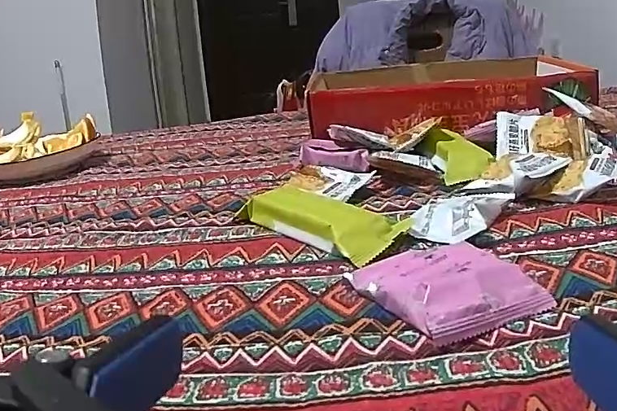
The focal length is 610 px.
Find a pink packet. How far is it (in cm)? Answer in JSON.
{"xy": [457, 291], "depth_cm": 28.5}
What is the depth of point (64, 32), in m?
2.718
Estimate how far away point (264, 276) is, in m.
0.364
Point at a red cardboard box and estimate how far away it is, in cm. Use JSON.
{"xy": [466, 94], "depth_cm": 64.4}
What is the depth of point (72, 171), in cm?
69.0
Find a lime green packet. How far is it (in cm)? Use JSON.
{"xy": [331, 225], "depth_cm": 39.2}
